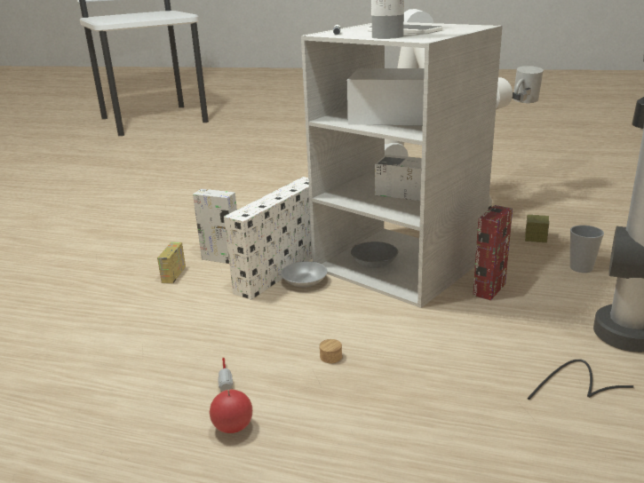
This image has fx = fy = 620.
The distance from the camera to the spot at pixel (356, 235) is 156 cm.
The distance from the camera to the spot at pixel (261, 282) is 137 cm.
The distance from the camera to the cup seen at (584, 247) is 137 cm.
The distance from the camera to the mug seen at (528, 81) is 168 cm.
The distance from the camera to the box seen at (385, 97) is 124 cm.
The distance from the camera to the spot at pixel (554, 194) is 184 cm.
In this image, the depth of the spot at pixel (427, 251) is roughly 125 cm.
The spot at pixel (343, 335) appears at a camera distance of 121 cm.
